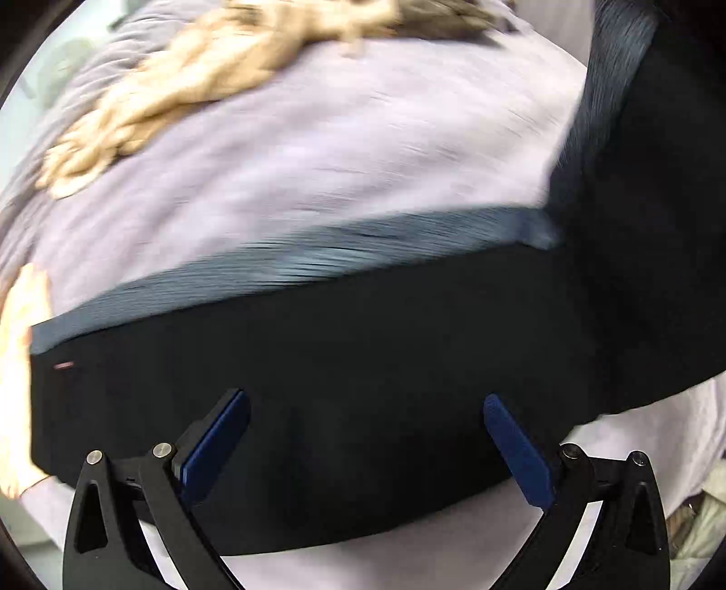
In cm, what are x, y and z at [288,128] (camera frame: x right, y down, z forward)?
(-6.6, -15.8, 20.4)

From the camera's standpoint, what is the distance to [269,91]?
227 mm

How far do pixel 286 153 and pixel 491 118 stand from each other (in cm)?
19.4

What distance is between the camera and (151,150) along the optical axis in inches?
8.25

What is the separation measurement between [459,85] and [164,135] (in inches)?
13.36

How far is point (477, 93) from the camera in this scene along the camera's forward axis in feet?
0.71

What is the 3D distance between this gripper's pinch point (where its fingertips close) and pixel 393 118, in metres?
0.21

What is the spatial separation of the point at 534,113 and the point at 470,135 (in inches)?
4.78

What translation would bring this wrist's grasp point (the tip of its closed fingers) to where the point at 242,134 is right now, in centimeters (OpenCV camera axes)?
(-11.1, -19.5, 7.4)

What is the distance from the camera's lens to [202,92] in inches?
8.05

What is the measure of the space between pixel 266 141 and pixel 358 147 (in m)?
0.08

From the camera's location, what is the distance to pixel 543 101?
0.22 m

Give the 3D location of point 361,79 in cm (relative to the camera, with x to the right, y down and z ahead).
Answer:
(-0.2, -24.3, 22.5)

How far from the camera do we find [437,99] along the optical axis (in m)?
0.21

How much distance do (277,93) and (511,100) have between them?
25.8 cm

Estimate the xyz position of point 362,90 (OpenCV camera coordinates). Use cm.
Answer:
(-0.1, -21.6, 21.8)

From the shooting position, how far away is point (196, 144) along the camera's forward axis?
0.20 m

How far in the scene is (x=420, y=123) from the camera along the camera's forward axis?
20.0 cm

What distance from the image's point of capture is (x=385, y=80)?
0.733 feet

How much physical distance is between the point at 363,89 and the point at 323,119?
2.59 inches
